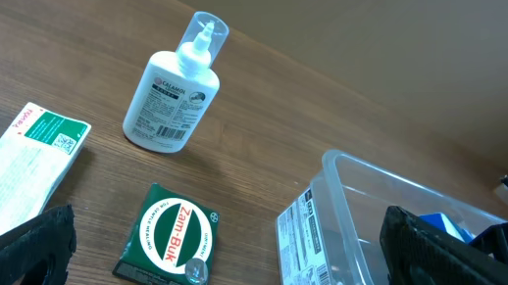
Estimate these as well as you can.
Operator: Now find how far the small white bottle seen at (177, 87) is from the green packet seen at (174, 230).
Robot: 110 millimeters
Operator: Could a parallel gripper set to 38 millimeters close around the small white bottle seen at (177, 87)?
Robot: No
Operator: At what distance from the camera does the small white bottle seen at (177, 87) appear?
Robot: 259 millimeters
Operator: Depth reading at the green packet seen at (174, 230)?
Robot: 232 millimeters
